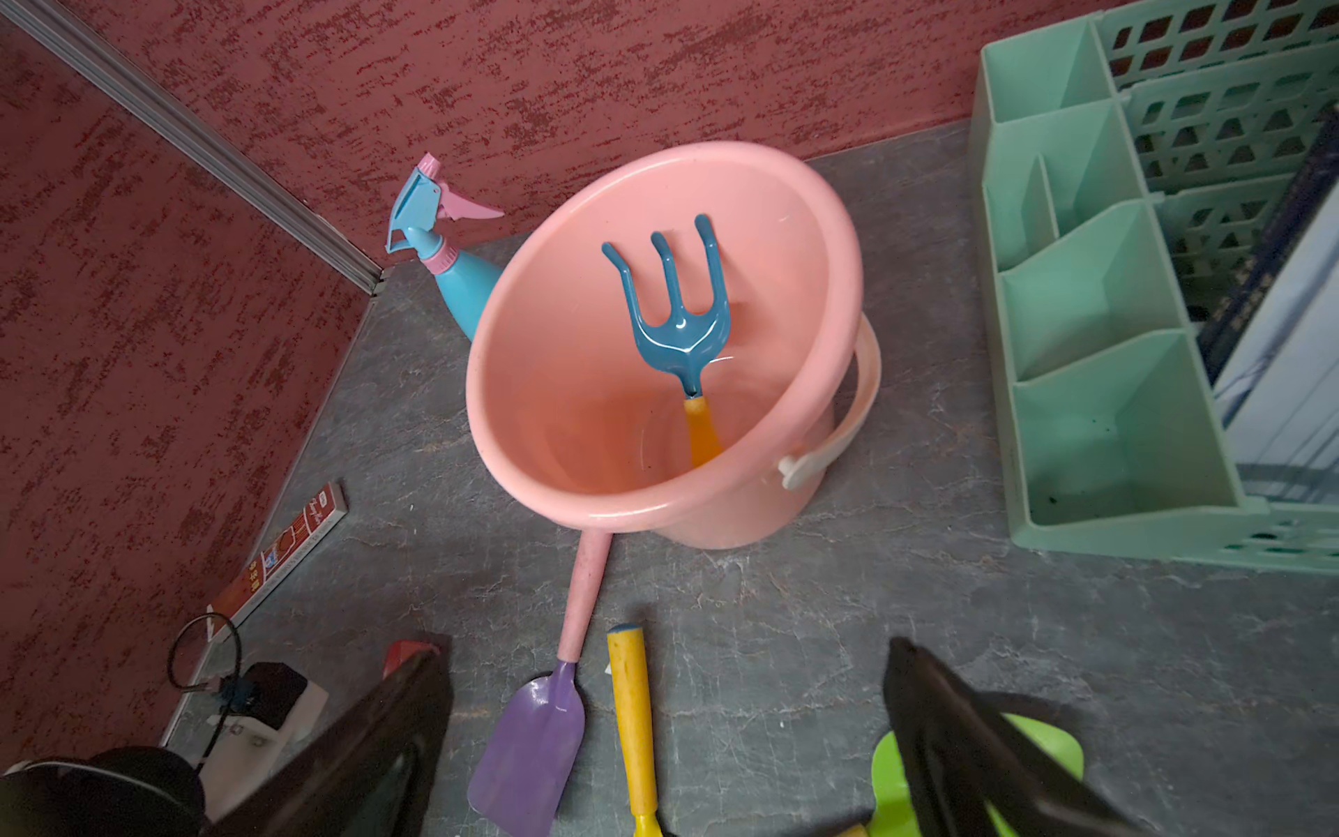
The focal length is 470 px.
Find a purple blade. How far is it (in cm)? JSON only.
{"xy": [518, 782], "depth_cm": 32.9}
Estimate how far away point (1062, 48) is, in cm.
33.8
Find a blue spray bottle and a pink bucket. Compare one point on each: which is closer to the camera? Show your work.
Blue spray bottle: pixel (467, 277), depth ≈ 43.1 cm
Pink bucket: pixel (579, 428), depth ≈ 33.0 cm
Comparison: 33.0 < 43.1
Closer to the camera: pink bucket
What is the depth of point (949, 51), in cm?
41.8
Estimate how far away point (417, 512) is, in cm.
50.1
